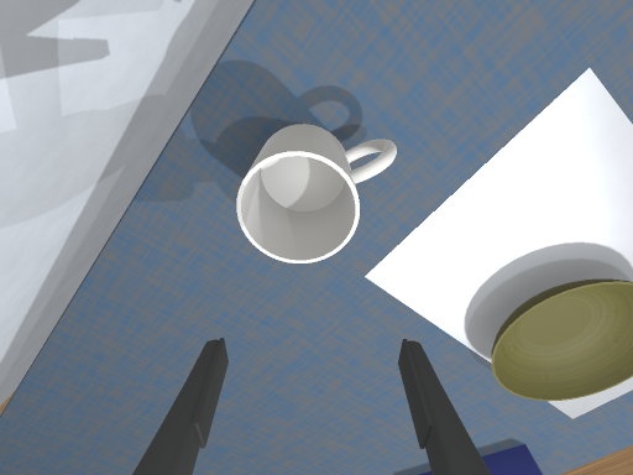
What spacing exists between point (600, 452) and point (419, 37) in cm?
69.9

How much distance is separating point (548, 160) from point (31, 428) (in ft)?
2.583

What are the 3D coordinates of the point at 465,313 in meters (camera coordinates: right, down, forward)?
(0.177, 0.090, 0.382)

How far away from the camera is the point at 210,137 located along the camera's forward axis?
0.930ft

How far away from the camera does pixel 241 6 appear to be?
427mm

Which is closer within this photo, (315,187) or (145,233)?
(315,187)

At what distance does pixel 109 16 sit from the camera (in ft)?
0.662

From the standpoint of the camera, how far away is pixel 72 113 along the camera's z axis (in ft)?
0.776

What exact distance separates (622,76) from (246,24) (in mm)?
299

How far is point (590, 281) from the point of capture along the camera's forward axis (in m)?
0.314

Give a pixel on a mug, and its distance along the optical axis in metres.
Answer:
(305, 193), 0.305 metres

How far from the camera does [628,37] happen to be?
0.244 metres

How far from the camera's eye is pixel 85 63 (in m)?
0.212

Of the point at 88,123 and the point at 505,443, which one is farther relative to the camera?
the point at 505,443

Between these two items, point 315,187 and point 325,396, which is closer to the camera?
point 315,187

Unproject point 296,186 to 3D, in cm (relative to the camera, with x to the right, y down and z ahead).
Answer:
(-1.9, -4.8, 30.1)

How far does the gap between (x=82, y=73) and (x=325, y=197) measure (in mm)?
202

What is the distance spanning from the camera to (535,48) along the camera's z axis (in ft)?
0.815

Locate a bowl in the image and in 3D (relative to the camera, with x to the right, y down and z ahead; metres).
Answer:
(568, 342), at (0.311, 0.129, 0.399)
